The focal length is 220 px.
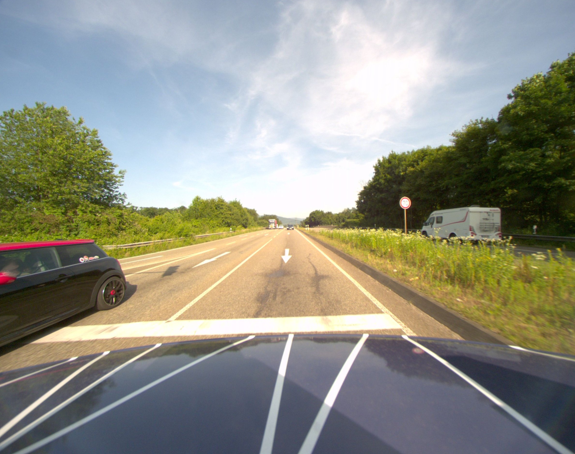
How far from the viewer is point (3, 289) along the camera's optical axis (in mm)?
2807

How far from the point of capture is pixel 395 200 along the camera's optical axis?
123ft

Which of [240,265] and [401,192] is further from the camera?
[401,192]

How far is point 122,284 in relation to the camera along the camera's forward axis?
473 centimetres

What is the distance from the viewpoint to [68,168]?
52.1 ft

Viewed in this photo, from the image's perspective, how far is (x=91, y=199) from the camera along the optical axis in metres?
18.2

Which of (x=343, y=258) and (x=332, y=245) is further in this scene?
(x=332, y=245)

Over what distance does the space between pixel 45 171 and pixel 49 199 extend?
1.78m

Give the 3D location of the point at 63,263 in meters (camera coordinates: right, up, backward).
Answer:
(-3.77, -0.61, -3.79)

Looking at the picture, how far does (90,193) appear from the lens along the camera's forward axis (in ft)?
54.2

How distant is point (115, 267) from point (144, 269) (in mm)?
5937

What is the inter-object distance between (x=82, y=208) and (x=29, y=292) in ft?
55.1

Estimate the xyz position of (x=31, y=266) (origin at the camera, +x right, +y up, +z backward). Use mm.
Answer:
(-3965, -607, -3512)

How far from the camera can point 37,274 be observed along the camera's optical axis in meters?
3.66

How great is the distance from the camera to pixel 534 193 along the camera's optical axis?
16354 millimetres

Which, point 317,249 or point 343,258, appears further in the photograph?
point 317,249

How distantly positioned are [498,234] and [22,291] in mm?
19185

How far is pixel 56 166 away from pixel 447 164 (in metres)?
35.5

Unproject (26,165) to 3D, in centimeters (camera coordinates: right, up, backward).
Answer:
(-1602, 378, -1382)

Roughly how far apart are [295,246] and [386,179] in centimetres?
2892

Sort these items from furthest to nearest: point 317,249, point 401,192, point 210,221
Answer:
point 210,221 → point 401,192 → point 317,249

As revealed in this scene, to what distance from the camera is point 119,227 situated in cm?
1752

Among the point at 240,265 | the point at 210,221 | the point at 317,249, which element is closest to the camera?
the point at 240,265
